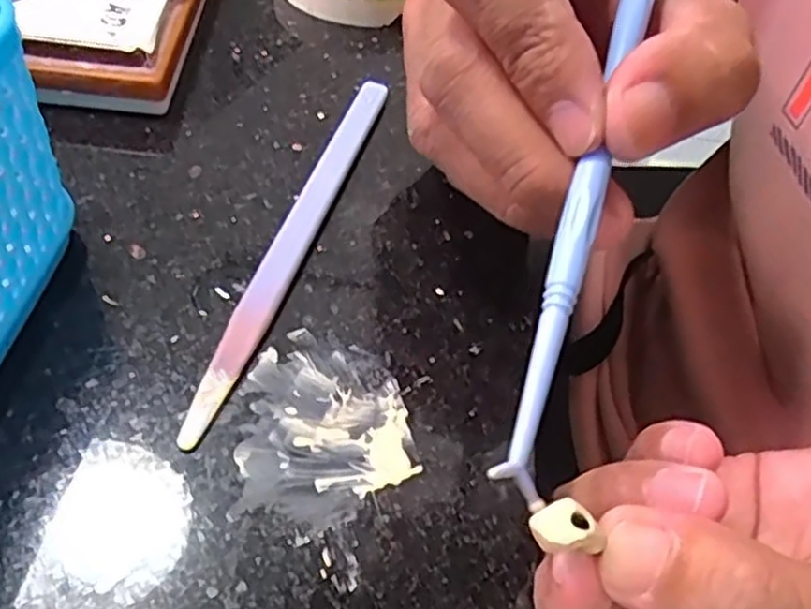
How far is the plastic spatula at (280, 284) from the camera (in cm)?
20.2
